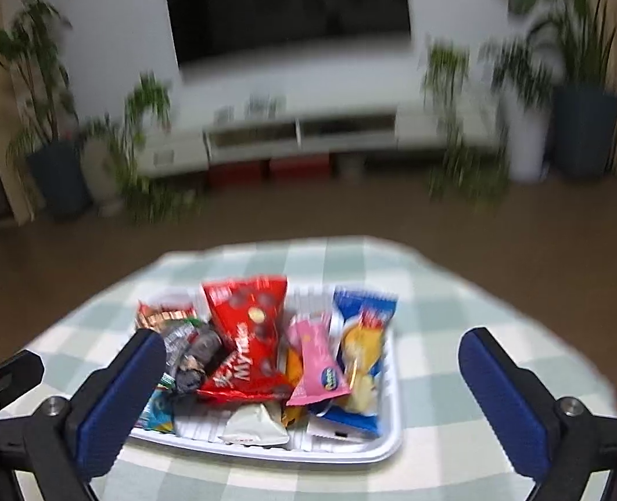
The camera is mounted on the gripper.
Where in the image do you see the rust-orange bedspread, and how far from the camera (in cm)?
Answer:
I'd need a view that shows the rust-orange bedspread, and this one doesn't.
I'd like to know the distance between the spot at pixel (175, 181) and the spot at pixel (533, 34). Roughly is fine. Tell me briefly.
Answer:
222 cm or so.
Can you see a blue-and-yellow packet? Reply YES or NO.
Answer:
YES
At which pixel can you see the tray, and how far away, in cm?
Answer:
(369, 451), 21 cm
